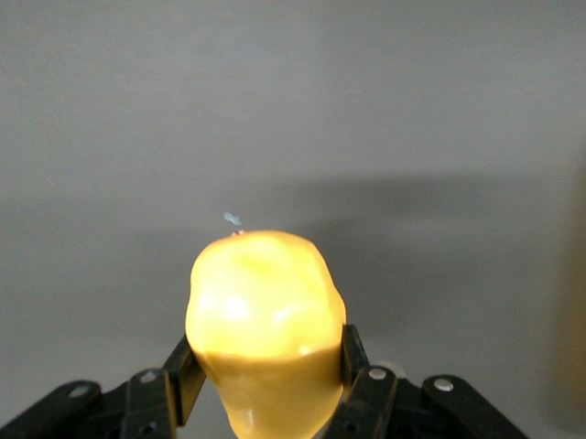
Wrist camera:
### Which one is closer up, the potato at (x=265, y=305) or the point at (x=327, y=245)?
the potato at (x=265, y=305)

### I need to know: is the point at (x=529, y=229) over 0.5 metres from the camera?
nope

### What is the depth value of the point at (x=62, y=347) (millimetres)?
276 millimetres

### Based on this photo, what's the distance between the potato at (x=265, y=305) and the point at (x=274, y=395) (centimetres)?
3.5 centimetres

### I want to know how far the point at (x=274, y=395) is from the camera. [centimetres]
13.0 centimetres

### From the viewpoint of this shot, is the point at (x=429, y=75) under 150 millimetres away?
nope

